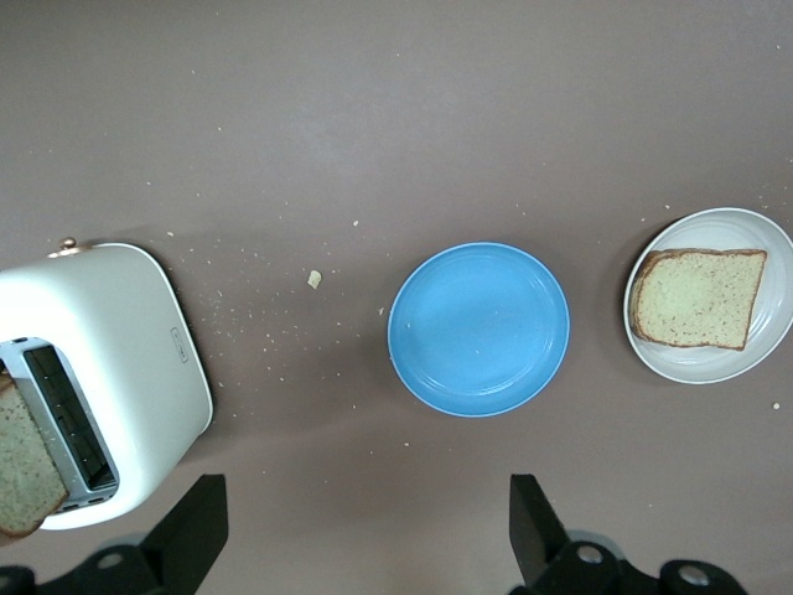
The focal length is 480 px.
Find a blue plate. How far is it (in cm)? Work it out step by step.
Pixel: (480, 316)
Edges: (388, 329), (568, 329)
Apparent size = 568 − 388 = 180 px
Physical size ≈ 19.7 cm
Distance from the camera = focal length × physical size / apparent size = 480 × 19.7 / 180 = 52.5 cm
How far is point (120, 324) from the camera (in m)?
0.40
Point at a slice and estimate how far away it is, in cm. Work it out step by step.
Pixel: (692, 294)
Edges: (631, 293), (755, 300)
Apparent size = √((755 − 631)² + (300 − 293)²) = 124 px
Physical size ≈ 13.8 cm
Distance from the camera = focal length × physical size / apparent size = 480 × 13.8 / 124 = 53.4 cm
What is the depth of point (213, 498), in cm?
13.9
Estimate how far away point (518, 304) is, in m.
0.53
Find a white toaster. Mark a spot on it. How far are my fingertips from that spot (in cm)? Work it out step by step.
Where the fingertips would meet: at (370, 484), depth ≈ 16.4 cm
White toaster: at (100, 358), depth ≈ 37.5 cm
Forward = object depth − fingertip depth = 37.5 − 16.4 = 21.1 cm
Right of the fingertips ≈ -22.5 cm
Down from the fingertips ≈ -1.8 cm
Distance = √(forward² + right² + down²) = √(21.1² + (-22.5)² + (-1.8)²) = 30.9 cm
